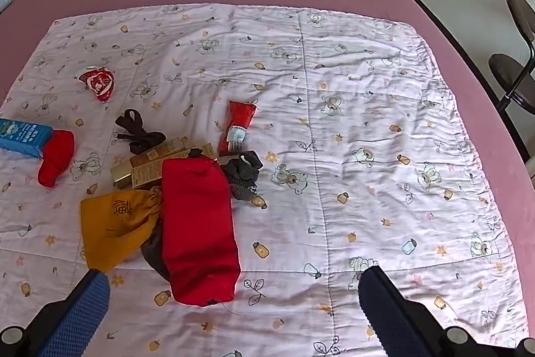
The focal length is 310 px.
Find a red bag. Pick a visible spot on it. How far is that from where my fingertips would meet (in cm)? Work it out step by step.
Where the fingertips would meet: at (236, 269), depth ≈ 12.9 cm
Red bag: at (200, 228), depth ≈ 38.4 cm
Forward = object depth - fingertip depth = 38.4 - 12.9 = 25.5 cm
Right of the fingertips ≈ -4.2 cm
Down from the fingertips ≈ 2.0 cm
Distance = √(forward² + right² + down²) = √(25.5² + (-4.2)² + 2.0²) = 25.9 cm
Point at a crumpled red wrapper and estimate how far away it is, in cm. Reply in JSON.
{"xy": [98, 83], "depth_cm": 56.1}
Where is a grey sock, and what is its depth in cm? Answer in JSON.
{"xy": [243, 172], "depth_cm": 41.8}
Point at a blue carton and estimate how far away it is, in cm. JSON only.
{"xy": [20, 137], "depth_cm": 47.3}
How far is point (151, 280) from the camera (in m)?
0.388
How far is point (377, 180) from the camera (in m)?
0.459
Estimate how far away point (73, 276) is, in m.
0.386
